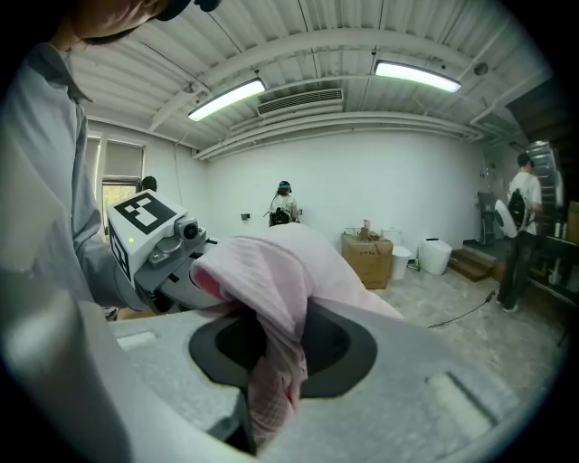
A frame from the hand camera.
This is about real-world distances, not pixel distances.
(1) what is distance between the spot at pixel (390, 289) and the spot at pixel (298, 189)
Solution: Close to 2174 mm.
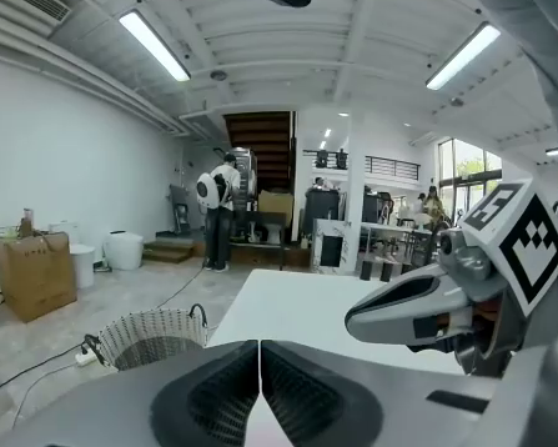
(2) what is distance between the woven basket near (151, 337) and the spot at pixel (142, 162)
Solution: Close to 3379 mm.
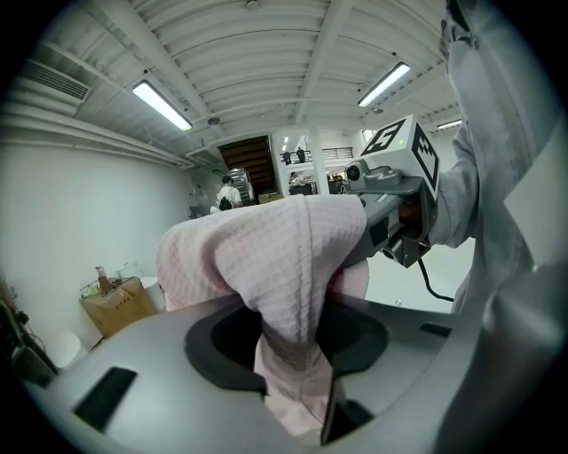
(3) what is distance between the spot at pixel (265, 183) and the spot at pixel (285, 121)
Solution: Close to 2351 mm.
